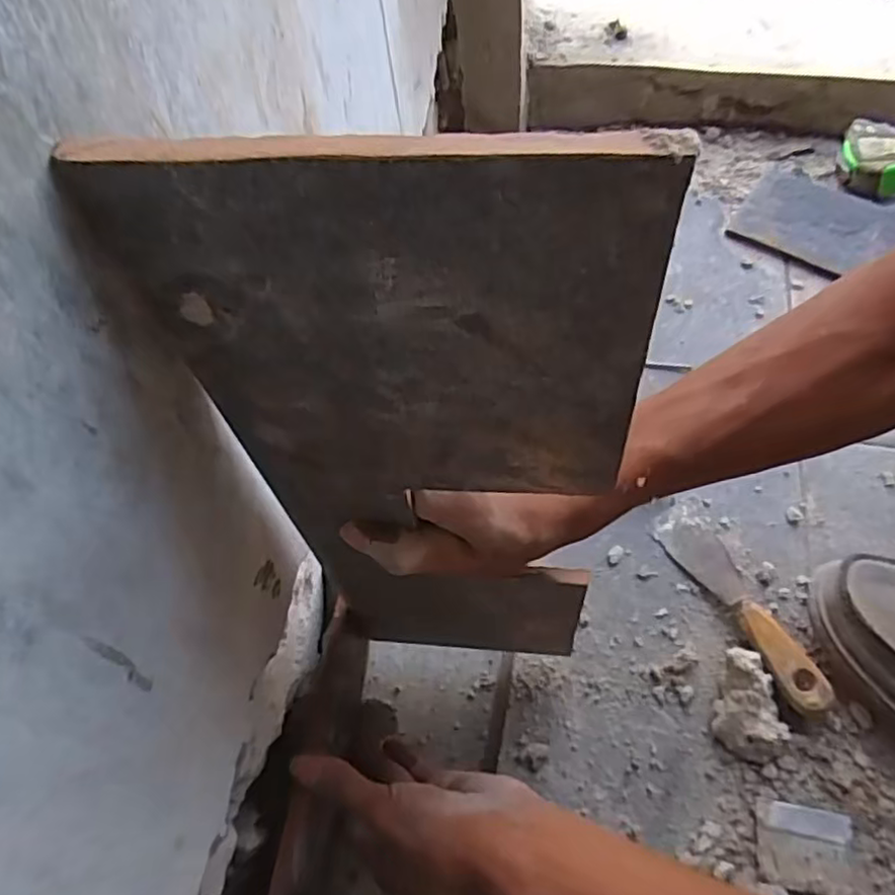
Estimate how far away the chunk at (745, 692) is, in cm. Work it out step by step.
Edges: (733, 646), (732, 751)
Physical size across the line of sight ≈ 6.8 cm
Apparent size = √((733 − 732)² + (751 − 646)²) = 105 px
Focal length ≈ 670 px
Distance from the camera = focal length × physical size / apparent size = 670 × 6.8 / 105 = 43.4 cm
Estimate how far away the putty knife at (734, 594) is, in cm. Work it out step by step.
Edges: (669, 515), (828, 711)
Physical size across the line of sight ≈ 17.7 cm
Apparent size = √((828 − 669)² + (711 − 515)²) = 252 px
Distance from the camera = focal length × physical size / apparent size = 670 × 17.7 / 252 = 47.1 cm
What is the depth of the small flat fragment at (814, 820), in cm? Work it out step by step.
Edges: (766, 813), (853, 832)
Physical size across the line of sight ≈ 5.4 cm
Apparent size = √((853 − 766)² + (832 − 813)²) = 89 px
Distance from the camera = focal length × physical size / apparent size = 670 × 5.4 / 89 = 40.7 cm
